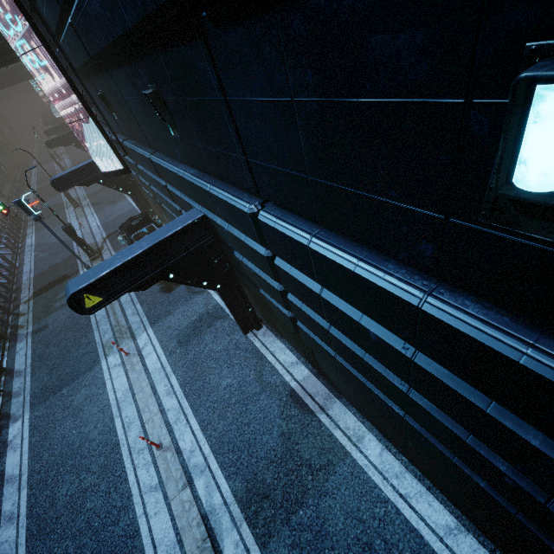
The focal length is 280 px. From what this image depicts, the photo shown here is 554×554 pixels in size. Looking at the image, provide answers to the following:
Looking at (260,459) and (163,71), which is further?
(260,459)

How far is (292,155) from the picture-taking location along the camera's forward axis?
9.80 ft

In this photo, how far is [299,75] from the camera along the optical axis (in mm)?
2266

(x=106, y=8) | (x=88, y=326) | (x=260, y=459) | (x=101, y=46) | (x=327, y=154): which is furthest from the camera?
(x=88, y=326)

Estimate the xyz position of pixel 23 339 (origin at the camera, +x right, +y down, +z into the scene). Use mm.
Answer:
(-12397, 3073, 13562)

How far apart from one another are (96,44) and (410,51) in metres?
7.02

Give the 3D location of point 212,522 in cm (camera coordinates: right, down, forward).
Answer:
(-153, 582, 657)

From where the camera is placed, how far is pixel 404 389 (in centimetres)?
377

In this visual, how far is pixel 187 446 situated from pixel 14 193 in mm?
41597

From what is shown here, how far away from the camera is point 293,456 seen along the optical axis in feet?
23.1

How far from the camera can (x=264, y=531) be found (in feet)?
20.3

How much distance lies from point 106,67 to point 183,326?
8.52 meters

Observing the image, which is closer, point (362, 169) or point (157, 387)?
point (362, 169)

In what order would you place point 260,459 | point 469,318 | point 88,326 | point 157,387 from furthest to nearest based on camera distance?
point 88,326 > point 157,387 > point 260,459 > point 469,318

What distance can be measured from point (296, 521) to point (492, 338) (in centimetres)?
654

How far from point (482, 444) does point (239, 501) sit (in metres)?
5.98

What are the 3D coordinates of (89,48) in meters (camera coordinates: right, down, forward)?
(-4.30, -5.23, 6.35)

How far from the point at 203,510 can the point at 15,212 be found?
32.9 m

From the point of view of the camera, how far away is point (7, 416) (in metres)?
10.4

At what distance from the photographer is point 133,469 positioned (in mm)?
7867

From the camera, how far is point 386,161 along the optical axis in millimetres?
2094

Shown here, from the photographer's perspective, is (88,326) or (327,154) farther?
(88,326)

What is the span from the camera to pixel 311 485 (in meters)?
6.54
